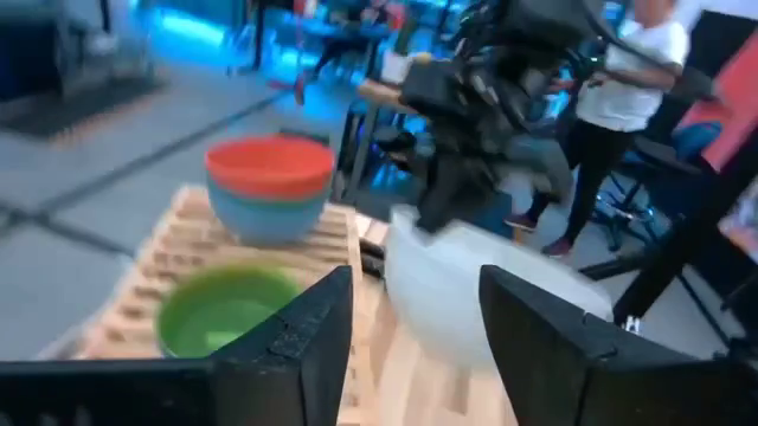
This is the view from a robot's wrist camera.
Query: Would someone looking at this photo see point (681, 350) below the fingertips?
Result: yes
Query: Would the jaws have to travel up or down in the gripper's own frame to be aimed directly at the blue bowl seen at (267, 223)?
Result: down
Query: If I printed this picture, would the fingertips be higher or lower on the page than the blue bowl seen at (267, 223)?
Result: lower
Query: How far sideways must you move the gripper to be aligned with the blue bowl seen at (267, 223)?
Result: left by 140mm
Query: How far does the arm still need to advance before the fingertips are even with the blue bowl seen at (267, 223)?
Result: 302mm
